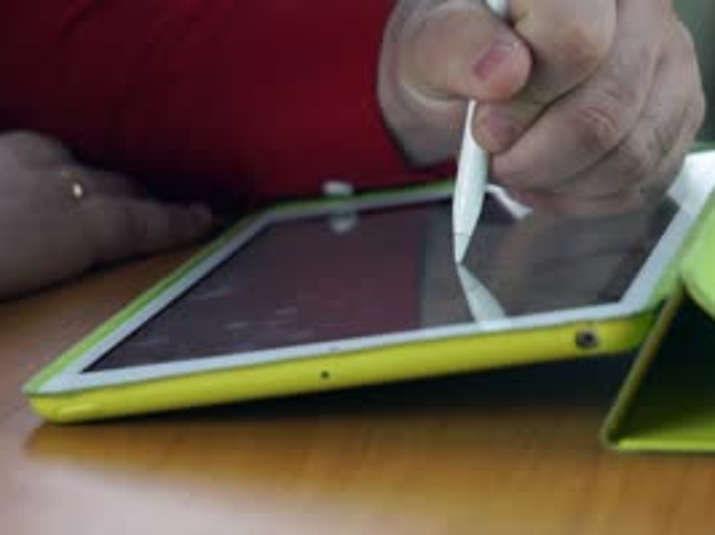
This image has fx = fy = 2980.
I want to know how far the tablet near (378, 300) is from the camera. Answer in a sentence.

The camera is 0.812 meters from the tablet near (378, 300).

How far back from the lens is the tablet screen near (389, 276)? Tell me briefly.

0.850 meters from the camera.

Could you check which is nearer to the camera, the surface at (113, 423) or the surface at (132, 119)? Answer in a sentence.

The surface at (113, 423) is the nearer one.

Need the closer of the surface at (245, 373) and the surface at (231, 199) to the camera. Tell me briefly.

The surface at (245, 373), it seems.

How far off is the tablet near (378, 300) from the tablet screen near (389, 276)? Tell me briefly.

0.038 meters

